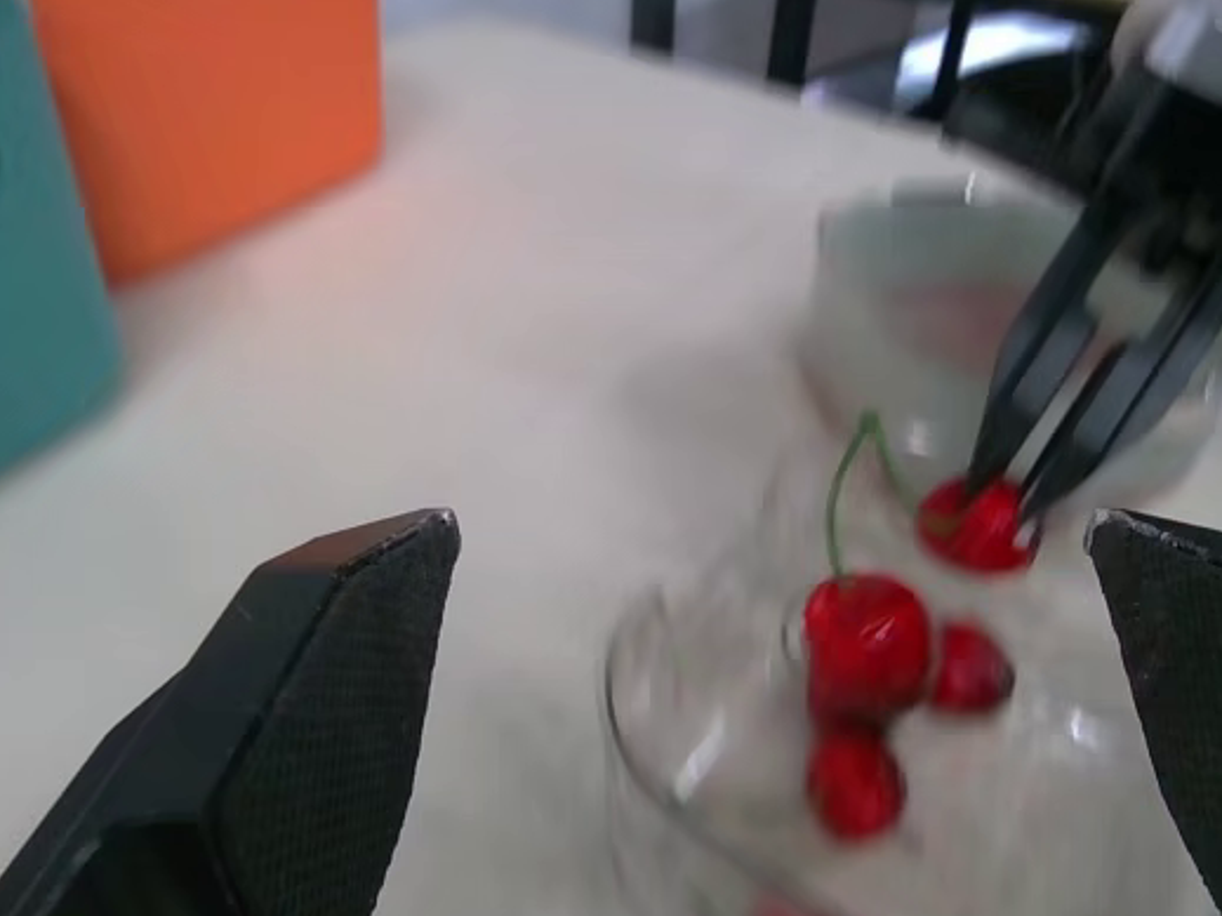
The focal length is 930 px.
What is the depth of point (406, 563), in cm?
8.6
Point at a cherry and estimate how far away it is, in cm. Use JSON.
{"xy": [858, 787], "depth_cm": 25.5}
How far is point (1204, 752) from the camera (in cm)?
8.0
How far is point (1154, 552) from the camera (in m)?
0.09
